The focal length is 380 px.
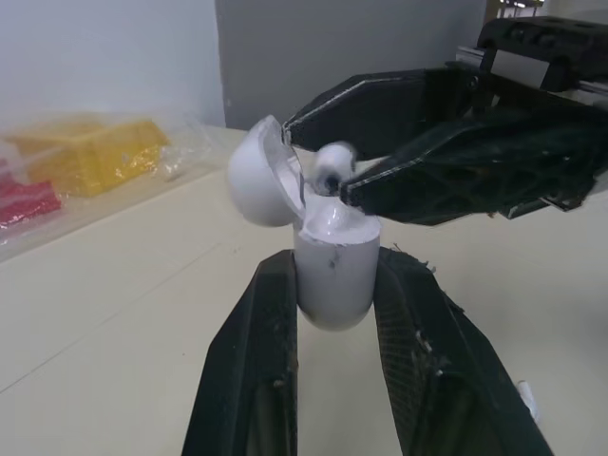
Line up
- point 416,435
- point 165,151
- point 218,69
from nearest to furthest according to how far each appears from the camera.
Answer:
point 416,435, point 165,151, point 218,69

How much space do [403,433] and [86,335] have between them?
8.88 inches

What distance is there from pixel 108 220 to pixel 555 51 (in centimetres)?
39.4

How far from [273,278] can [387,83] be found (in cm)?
6.9

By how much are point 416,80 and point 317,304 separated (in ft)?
0.249

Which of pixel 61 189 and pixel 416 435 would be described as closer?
pixel 416 435

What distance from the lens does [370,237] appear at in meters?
0.079

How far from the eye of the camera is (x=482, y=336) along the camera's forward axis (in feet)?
0.209

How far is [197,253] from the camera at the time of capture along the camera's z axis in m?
0.321

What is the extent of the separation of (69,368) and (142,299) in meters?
0.064

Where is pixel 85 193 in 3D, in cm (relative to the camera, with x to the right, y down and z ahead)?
(-26.1, -4.2, 43.0)

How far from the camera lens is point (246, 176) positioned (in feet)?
0.259

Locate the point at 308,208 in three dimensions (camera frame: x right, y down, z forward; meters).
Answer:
(0.000, -0.005, 0.083)

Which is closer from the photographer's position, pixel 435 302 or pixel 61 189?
pixel 435 302

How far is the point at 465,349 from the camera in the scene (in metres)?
0.061

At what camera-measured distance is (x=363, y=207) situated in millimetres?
84

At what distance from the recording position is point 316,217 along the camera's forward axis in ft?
0.267

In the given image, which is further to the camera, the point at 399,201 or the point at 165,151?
the point at 165,151

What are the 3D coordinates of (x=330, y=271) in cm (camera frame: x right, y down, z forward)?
(0.5, 0.9, 8.0)

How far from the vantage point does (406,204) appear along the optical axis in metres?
0.086

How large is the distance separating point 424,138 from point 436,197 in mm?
14

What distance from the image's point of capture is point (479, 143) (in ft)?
0.273

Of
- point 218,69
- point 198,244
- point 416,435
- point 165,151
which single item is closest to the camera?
point 416,435
